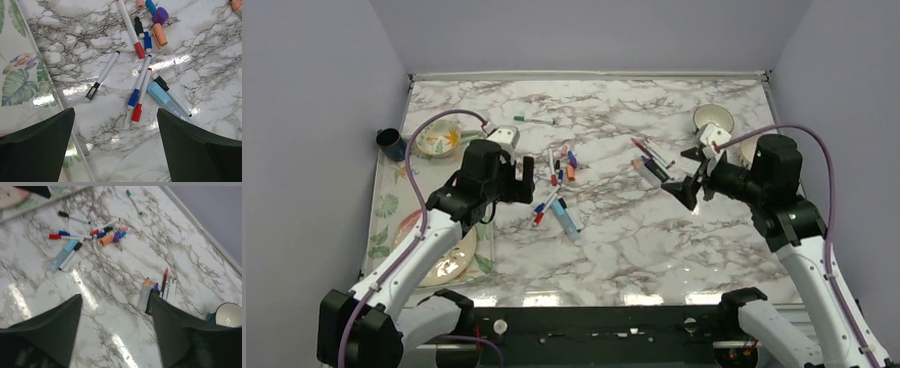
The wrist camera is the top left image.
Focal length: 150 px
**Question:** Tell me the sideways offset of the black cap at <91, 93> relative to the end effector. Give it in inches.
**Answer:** 1.9 inches to the left, more or less.

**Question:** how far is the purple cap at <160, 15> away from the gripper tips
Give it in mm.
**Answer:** 208 millimetres.

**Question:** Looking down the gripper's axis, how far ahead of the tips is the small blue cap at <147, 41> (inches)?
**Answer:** It's 6.8 inches.

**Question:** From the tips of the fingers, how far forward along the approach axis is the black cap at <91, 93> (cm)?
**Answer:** Something like 8.7 centimetres.

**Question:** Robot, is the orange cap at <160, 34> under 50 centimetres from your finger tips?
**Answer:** yes

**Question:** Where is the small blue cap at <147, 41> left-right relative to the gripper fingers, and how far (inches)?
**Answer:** My estimate is 2.2 inches to the right.

